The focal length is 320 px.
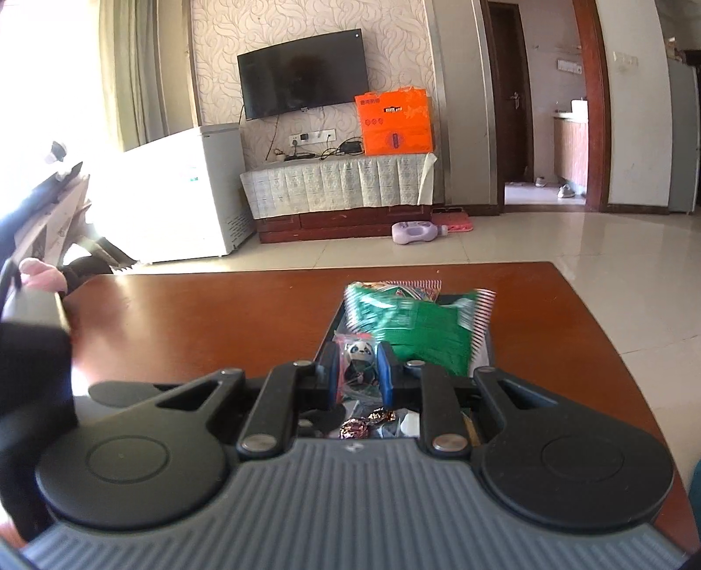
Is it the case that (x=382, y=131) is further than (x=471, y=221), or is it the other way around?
(x=471, y=221)

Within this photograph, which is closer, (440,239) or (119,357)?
(119,357)

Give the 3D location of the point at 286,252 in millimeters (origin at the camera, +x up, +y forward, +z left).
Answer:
(92, 2012, 441)

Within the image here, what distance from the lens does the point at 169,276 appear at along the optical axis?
0.669 m

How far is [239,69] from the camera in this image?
78.10 inches

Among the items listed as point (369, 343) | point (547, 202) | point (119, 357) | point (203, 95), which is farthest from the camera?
point (547, 202)

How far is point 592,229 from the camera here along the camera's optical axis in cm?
178.7

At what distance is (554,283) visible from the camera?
0.452 m

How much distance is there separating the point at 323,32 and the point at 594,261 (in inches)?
90.49

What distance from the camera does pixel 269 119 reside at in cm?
221.9

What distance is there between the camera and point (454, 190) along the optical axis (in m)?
2.216

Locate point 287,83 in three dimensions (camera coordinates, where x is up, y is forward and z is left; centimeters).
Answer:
(130.4, 201.0, 49.3)

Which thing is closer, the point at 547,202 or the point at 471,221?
the point at 471,221

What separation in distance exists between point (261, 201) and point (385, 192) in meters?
0.821

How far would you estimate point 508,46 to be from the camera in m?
2.634

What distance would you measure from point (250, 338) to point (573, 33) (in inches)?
168.34

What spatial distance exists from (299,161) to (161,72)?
5.483 ft

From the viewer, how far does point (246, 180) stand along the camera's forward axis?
6.614 feet

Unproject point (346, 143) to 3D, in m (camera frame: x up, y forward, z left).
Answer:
(0.876, 2.193, 0.072)

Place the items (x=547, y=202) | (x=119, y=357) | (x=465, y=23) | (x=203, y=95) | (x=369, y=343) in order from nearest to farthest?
1. (x=369, y=343)
2. (x=119, y=357)
3. (x=465, y=23)
4. (x=203, y=95)
5. (x=547, y=202)

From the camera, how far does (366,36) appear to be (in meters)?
1.863

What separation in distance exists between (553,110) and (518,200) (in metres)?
1.431

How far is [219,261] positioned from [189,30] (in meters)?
2.028
